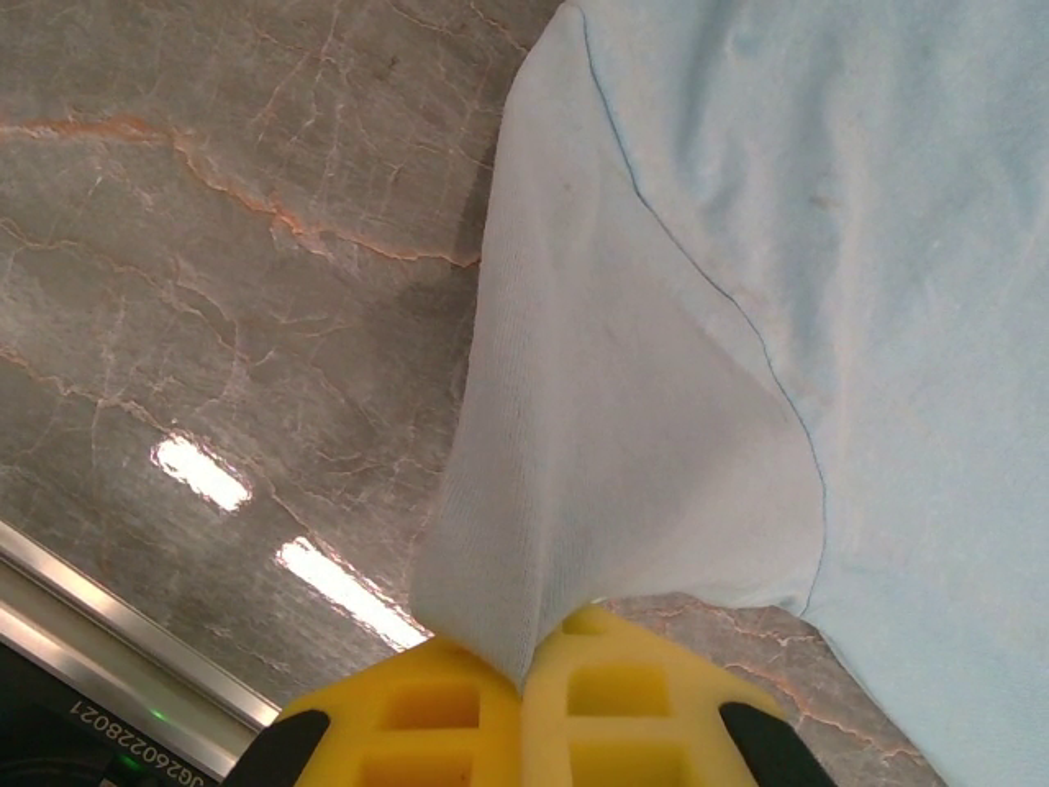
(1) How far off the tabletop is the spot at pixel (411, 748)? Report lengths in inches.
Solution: 5.8
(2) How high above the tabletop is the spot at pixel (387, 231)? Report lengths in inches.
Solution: 0.0
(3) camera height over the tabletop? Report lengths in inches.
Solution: 8.1
